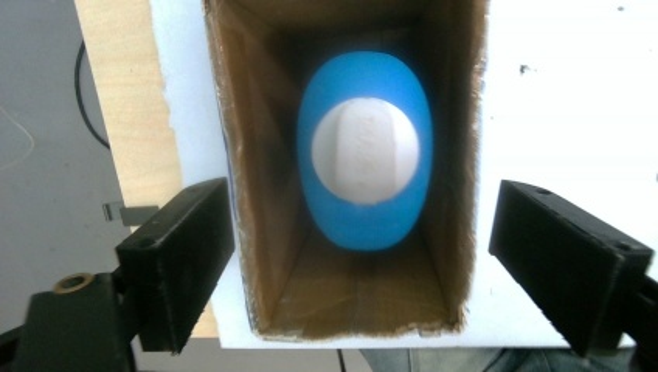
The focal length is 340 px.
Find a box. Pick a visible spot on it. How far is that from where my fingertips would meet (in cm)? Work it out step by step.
Where the fingertips would meet: at (358, 208), depth ~ 11.4 cm
Box: at (328, 292), depth ~ 18.8 cm
Forward = object depth - fingertip depth = 18.8 - 11.4 = 7.4 cm
Right of the fingertips ~ -1.0 cm
Down from the fingertips ~ 5.2 cm
Distance = sqrt(forward**2 + right**2 + down**2) = sqrt(7.4**2 + (-1.0)**2 + 5.2**2) = 9.1 cm
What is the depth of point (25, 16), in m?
1.045
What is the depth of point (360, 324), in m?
0.158
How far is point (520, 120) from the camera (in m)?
0.275
